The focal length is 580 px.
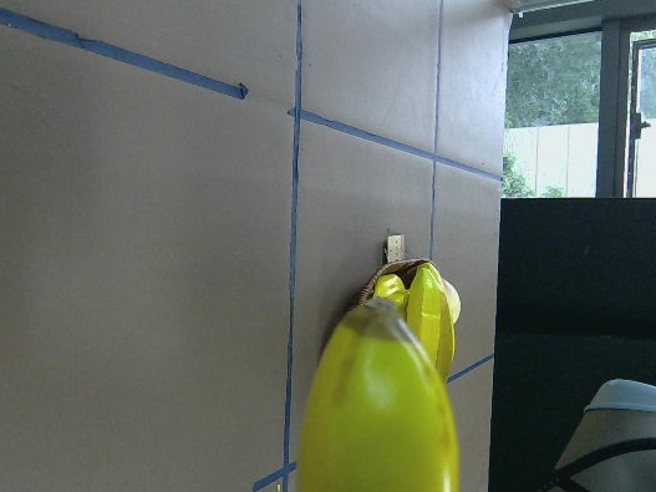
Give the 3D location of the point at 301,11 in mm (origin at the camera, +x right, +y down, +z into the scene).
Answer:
(-29, -256, 639)

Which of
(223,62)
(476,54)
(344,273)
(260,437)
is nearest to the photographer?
(223,62)

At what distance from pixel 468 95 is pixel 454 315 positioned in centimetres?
48.0

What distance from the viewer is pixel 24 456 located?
38.0cm

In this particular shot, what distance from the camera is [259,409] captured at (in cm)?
59.8

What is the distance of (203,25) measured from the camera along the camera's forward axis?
0.512 metres

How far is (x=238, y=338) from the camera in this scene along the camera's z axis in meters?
0.566

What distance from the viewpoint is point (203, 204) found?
51.9cm

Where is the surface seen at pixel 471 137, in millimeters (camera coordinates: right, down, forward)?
(278, -211, 1141)

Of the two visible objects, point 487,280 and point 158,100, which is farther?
point 487,280

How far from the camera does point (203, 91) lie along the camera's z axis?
51.4 centimetres

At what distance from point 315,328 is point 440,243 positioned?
40.8 centimetres

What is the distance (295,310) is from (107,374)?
0.823 feet

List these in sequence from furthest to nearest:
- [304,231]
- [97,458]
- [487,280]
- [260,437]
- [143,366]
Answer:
[487,280] → [304,231] → [260,437] → [143,366] → [97,458]

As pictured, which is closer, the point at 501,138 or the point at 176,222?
the point at 176,222

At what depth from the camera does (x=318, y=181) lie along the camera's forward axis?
0.679 meters

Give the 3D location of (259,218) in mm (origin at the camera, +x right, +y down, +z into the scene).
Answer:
(-70, -28, 588)

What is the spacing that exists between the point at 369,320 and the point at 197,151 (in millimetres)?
365

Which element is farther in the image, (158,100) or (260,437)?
(260,437)

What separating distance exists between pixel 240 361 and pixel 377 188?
346mm

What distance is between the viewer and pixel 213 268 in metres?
0.533

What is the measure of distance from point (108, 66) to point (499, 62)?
104.6 cm

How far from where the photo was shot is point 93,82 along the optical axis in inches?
16.48
